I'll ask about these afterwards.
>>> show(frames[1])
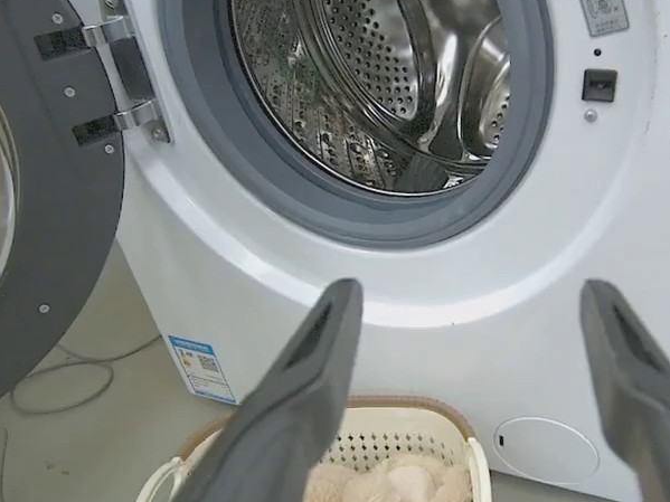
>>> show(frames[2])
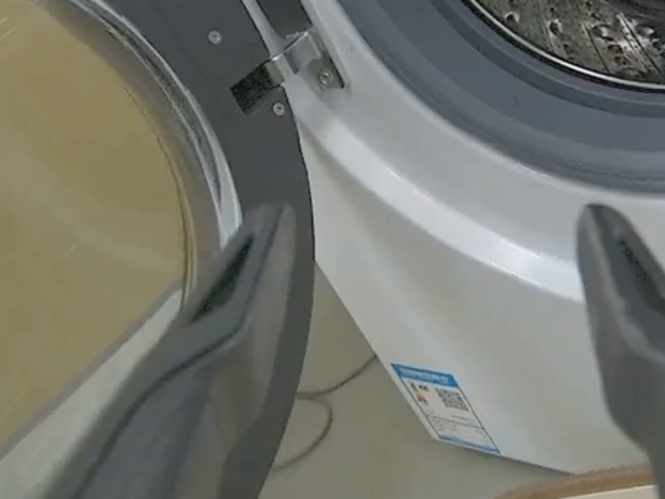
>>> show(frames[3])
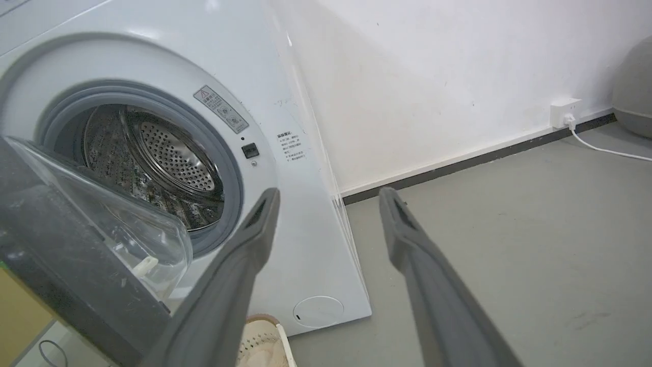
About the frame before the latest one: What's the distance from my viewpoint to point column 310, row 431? About 85.0cm.
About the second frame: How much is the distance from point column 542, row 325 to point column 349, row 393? About 43.1cm.
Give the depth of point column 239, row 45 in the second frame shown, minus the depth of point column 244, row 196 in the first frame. -17.2cm.
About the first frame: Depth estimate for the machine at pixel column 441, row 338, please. About 52.6cm.
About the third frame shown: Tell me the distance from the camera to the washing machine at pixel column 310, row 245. About 46.6cm.
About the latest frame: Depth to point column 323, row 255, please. About 47.9cm.
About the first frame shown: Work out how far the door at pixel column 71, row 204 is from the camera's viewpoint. About 52.9cm.
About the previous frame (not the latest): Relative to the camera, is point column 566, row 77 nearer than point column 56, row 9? No.
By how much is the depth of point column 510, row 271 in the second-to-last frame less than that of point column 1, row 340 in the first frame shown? 6.9cm.
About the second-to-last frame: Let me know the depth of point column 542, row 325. About 46.9cm.
